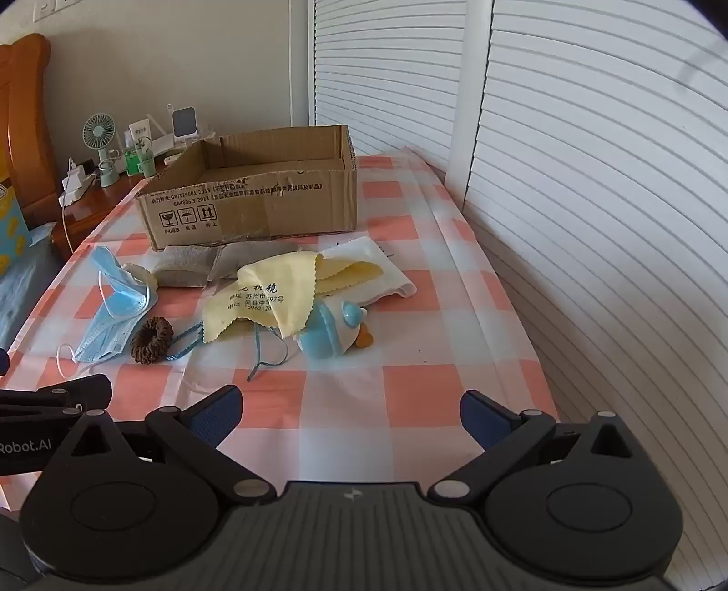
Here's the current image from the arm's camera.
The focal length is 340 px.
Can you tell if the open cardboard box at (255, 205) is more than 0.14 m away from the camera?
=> Yes
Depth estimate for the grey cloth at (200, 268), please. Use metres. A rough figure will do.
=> 0.32
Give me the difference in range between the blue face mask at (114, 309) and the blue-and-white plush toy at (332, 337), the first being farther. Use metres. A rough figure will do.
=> 0.04
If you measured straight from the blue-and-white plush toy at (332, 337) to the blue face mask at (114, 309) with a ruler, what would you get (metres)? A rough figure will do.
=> 0.22
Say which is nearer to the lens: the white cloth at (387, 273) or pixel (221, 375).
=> pixel (221, 375)
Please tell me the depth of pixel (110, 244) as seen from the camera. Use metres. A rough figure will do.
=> 0.38
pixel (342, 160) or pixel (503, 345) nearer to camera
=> pixel (503, 345)
